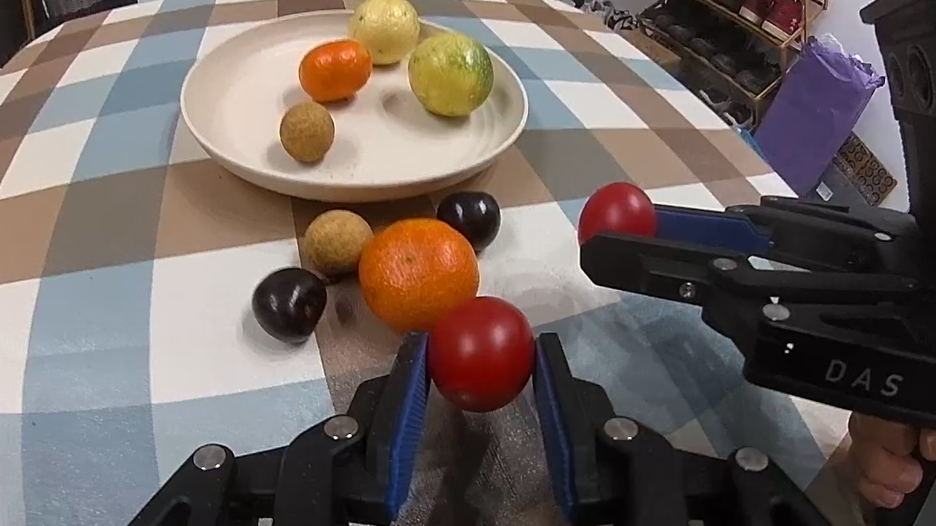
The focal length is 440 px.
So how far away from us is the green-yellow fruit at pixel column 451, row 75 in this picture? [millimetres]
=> 249 mm
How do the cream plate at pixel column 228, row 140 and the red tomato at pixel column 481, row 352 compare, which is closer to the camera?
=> The red tomato
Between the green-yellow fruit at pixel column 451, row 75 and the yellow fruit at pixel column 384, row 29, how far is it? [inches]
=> 3.1 in
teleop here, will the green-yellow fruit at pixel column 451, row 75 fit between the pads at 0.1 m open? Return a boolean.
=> True
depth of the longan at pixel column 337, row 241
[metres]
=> 0.172 m
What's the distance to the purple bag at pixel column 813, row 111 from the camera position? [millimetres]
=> 1146 mm
